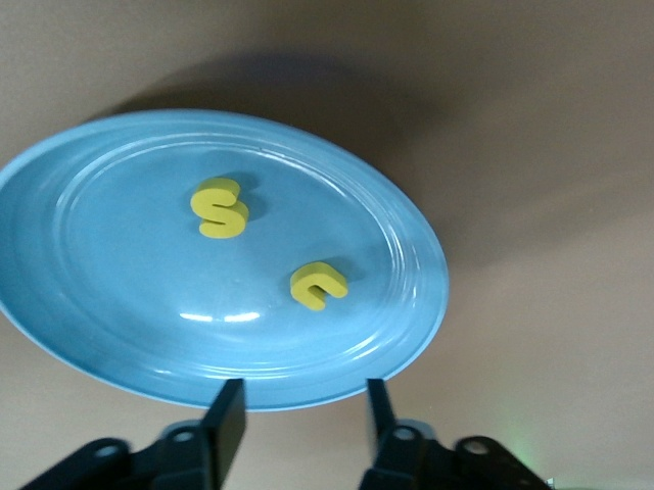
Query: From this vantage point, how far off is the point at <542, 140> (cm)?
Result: Roughly 14.9 cm from the viewpoint.
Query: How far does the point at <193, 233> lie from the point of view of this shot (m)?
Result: It's roughly 0.165 m from the lens.
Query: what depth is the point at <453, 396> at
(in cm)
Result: 29.1 cm from the camera.
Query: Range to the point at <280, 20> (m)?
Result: The depth is 0.118 m.
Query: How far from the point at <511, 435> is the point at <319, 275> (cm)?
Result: 28.2 cm
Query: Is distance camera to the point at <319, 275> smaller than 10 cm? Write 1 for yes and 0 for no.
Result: 0
